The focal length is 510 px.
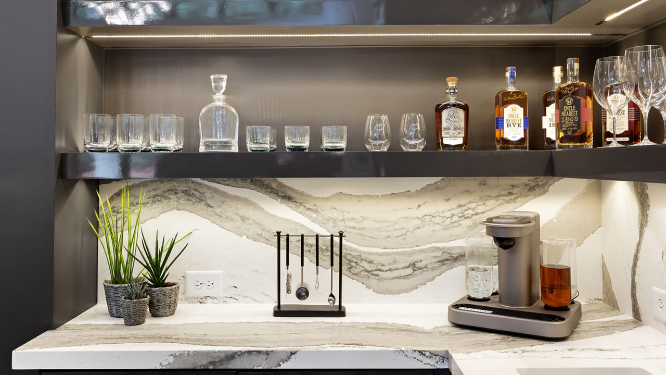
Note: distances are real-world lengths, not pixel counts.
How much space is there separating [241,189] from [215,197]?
10 cm

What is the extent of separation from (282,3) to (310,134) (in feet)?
1.58

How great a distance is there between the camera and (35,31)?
1.55 metres

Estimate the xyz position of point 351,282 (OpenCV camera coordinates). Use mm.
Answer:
(68, 347, 1878)

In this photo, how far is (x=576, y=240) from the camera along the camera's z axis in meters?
1.87

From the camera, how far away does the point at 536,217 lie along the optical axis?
163 centimetres

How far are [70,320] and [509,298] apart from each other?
140cm

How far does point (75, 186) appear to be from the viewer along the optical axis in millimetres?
1680

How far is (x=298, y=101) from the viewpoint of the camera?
1884mm

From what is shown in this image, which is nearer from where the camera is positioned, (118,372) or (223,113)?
(118,372)

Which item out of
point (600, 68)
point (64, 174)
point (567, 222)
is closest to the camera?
point (600, 68)

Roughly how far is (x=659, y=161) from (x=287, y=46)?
4.11ft

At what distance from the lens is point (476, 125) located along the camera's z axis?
6.11 feet

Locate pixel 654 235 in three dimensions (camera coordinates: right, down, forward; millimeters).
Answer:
(979, 146, 1554)

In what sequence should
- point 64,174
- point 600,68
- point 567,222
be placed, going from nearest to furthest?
point 600,68 < point 64,174 < point 567,222

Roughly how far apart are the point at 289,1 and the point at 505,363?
1210mm

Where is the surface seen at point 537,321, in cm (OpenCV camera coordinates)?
(59, 38, 147)

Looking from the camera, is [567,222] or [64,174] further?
[567,222]

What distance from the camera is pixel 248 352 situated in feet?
4.54

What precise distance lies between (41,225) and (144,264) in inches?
16.7

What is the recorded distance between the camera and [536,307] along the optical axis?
158 cm

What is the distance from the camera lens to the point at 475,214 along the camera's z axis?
1.88 m

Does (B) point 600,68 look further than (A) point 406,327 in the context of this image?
No
